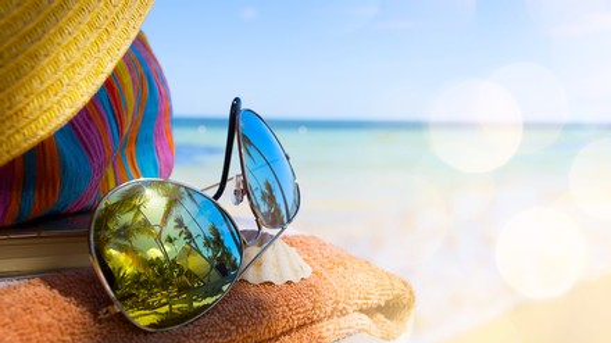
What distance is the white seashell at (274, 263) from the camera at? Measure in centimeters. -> 44.4 cm.
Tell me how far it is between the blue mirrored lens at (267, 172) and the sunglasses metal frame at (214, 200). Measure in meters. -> 0.044 m.
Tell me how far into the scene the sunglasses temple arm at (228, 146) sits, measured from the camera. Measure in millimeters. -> 447 mm.
